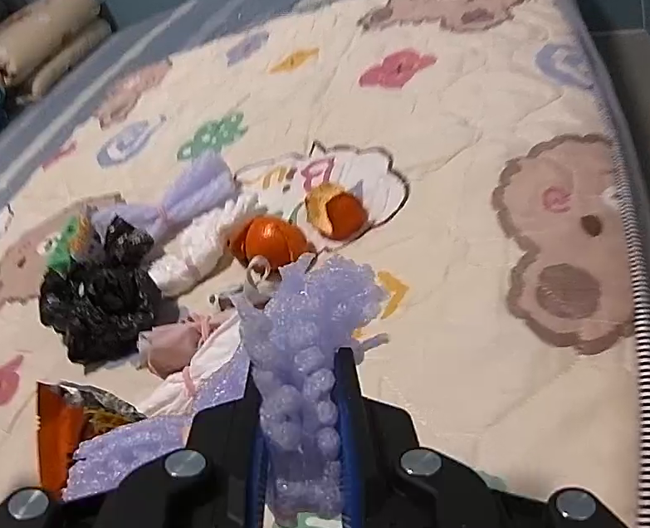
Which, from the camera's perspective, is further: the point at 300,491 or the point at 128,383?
the point at 128,383

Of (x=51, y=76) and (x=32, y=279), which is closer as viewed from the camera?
(x=32, y=279)

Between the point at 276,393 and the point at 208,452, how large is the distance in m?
0.03

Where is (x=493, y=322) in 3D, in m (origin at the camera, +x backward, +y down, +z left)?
(-0.265, 0.032, -0.091)

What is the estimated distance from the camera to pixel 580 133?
0.35 metres

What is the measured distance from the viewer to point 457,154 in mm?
381

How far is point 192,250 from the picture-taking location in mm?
418

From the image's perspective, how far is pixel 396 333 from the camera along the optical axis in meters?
0.29

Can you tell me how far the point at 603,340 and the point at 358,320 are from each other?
0.573ft

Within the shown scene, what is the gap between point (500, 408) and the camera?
230 mm

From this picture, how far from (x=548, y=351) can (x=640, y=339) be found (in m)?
0.05

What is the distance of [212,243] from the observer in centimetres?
40.7

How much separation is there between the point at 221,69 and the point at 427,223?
527 millimetres

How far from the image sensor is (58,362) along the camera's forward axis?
39.8 centimetres

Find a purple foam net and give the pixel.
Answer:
(307,353)

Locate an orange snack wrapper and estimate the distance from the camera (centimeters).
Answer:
(70, 427), 22.5 centimeters

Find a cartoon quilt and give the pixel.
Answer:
(465, 129)

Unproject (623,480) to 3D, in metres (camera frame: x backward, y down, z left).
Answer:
(-0.180, 0.095, -0.130)

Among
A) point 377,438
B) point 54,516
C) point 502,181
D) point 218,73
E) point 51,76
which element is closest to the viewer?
point 54,516

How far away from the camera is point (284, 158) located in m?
0.49
